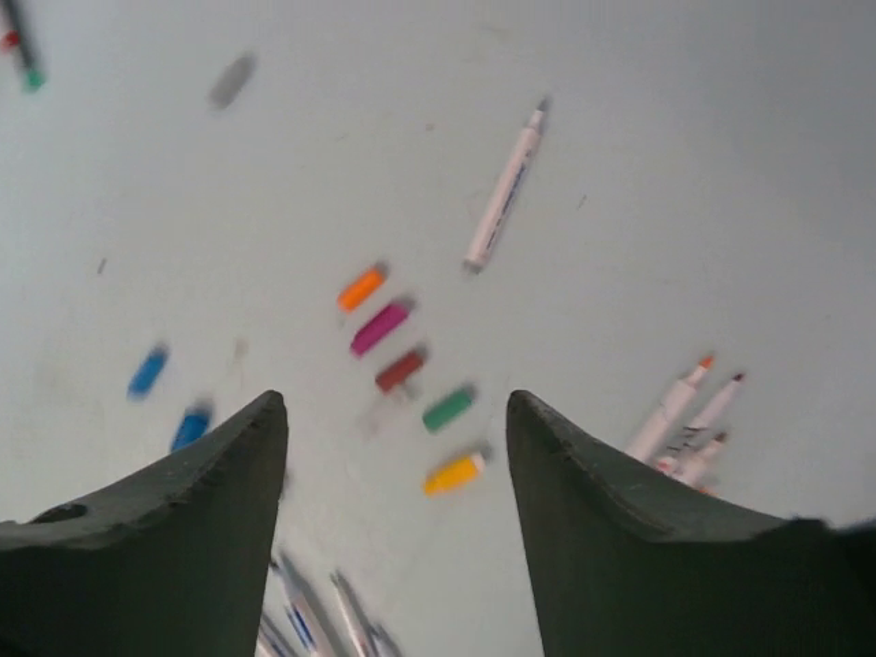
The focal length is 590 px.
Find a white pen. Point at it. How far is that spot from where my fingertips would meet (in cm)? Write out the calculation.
Where the fingertips would meet: pixel (394, 400), depth: about 14.9 cm
White pen: pixel (503, 195), depth: about 35.5 cm
Ahead = object depth - fingertip depth = 35.5 - 14.9 = 20.6 cm
Right of the fingertips: about 6.4 cm
Down from the fingertips: about -9.9 cm
Total distance = sqrt(ahead^2 + right^2 + down^2) = sqrt(20.6^2 + 6.4^2 + (-9.9)^2) = 23.7 cm
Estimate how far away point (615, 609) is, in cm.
7.3
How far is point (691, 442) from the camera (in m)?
0.336
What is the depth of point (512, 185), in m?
0.356
